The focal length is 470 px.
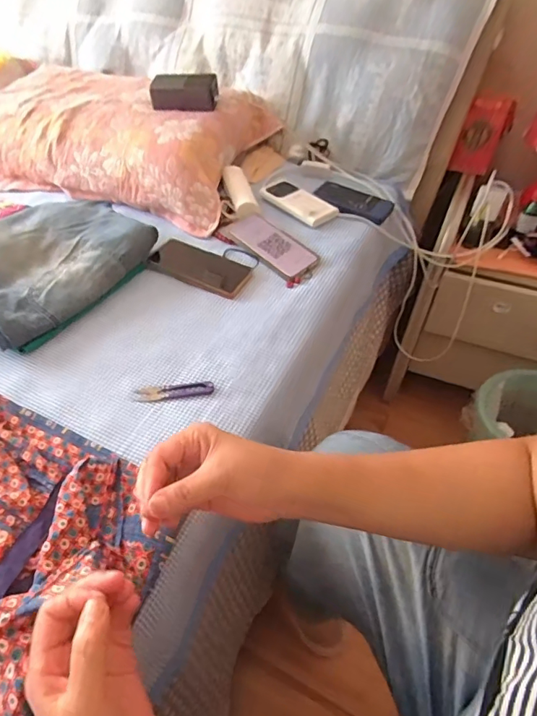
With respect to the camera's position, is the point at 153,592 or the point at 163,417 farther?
the point at 163,417

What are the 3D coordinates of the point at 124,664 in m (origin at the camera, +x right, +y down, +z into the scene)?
(-0.101, 0.211, 0.304)

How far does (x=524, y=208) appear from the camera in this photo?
1.029m

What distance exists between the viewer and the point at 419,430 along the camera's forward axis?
3.948 ft

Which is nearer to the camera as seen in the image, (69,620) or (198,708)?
(69,620)

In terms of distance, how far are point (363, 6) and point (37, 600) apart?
1.088 meters

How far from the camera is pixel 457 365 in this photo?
1120mm

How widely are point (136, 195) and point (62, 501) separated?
624 millimetres

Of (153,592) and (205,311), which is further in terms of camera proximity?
(205,311)

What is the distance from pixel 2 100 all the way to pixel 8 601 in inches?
41.48

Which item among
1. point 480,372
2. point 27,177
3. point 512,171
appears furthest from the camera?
point 512,171

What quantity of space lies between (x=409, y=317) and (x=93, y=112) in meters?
0.787

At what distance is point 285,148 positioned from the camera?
1073mm

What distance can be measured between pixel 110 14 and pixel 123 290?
796mm

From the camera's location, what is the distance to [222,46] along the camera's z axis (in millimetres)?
1036

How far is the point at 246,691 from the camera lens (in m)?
0.763

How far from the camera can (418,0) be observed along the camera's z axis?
0.923 meters

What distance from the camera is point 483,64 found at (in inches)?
40.44

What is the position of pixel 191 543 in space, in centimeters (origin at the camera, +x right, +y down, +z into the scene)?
(-8.3, 18.8, 45.9)

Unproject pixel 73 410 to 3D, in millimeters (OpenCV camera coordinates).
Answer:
(-253, 69, 565)

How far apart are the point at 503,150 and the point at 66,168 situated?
98.1cm

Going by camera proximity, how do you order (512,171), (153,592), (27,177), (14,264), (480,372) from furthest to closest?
(512,171) → (480,372) → (27,177) → (14,264) → (153,592)

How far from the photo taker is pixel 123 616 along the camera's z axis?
306 mm
